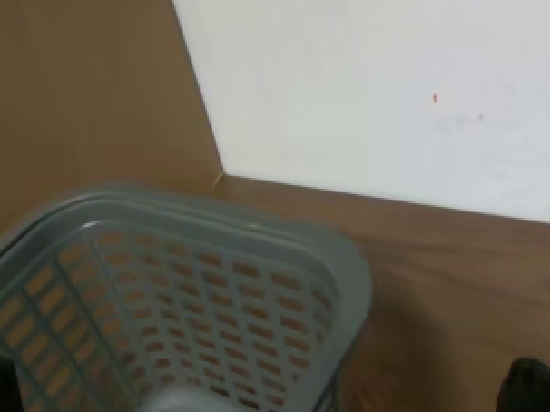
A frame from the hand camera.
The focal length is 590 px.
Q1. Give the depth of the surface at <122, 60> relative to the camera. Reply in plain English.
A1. About 72.2 cm from the camera.

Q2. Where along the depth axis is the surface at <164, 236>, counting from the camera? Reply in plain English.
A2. 47.4 cm or so.

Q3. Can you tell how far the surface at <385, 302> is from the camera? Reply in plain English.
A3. The depth is 70.5 cm.

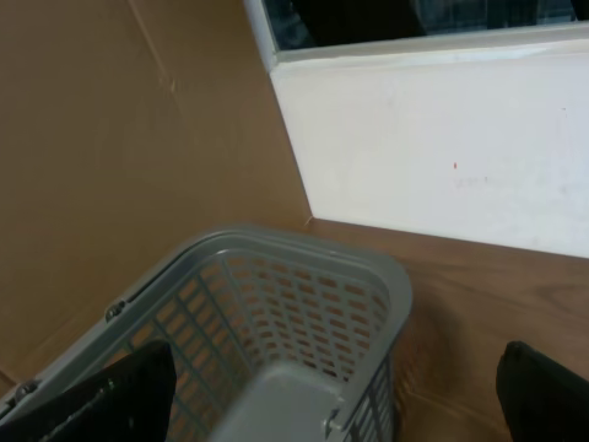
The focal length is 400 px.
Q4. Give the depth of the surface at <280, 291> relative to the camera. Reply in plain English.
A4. About 51.3 cm from the camera.

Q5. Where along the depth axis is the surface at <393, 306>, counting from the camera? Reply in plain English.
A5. 33.3 cm or so.

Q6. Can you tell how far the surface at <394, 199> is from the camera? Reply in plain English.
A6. The depth is 79.4 cm.

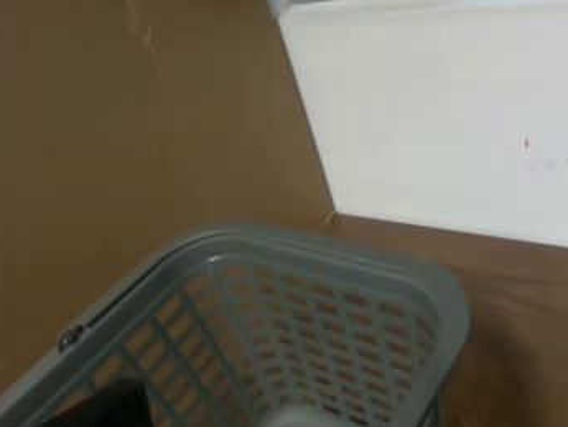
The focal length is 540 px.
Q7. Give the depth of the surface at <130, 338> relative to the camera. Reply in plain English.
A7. About 48.3 cm from the camera.

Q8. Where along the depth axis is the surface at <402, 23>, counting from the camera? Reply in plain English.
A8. 67.0 cm or so.

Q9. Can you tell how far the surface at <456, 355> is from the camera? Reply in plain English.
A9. The depth is 31.1 cm.

